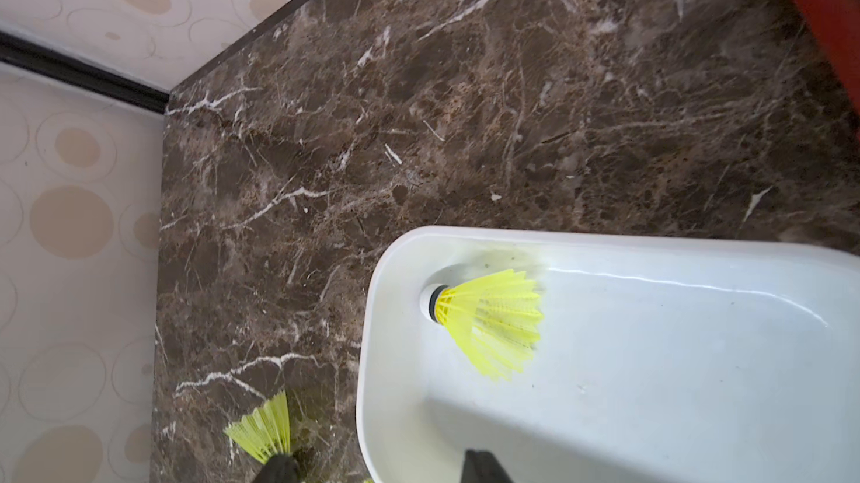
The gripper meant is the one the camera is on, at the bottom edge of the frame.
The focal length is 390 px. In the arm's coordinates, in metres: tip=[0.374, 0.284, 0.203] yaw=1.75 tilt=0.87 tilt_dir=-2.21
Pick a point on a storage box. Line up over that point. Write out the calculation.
Storage box: at (671, 417)
Spot straight below the gripper: (575, 374)
Gap right in the picture ≈ 0.047 m
Gap up in the picture ≈ -0.016 m
Picture right, in the arm's axes = (cos(yaw), sin(yaw)) = (cos(1.75), sin(1.75)) = (-0.178, 0.984)
Picture up, in the arm's axes = (-sin(yaw), cos(yaw)) = (-0.984, -0.178)
Move = gap right × picture right + gap up × picture up = 0.047 × (-0.178, 0.984) + (-0.016) × (-0.984, -0.178) = (0.007, 0.049) m
Goal = tip + move = (0.374, 0.284) + (0.007, 0.049) = (0.381, 0.333) m
Distance to move = √(0.007² + 0.049²) = 0.049 m
Lined up already (within 0.02 m)? 0.049 ≥ 0.02, so no
